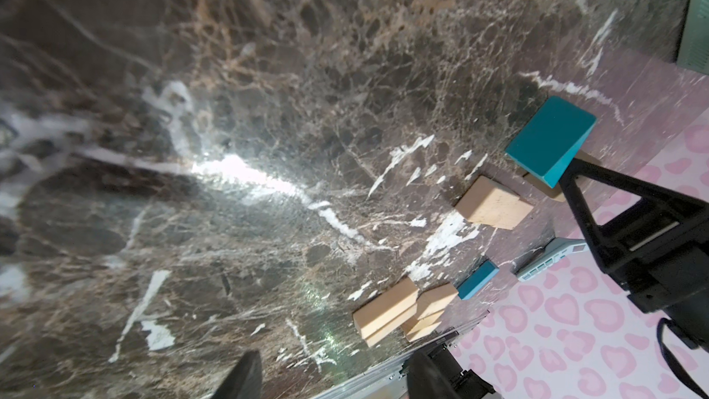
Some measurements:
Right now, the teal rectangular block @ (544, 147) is 0.178 m from the gripper tips.
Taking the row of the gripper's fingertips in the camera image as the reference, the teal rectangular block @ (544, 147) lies above it.
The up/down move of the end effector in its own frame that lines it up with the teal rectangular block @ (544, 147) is 0.036 m up.
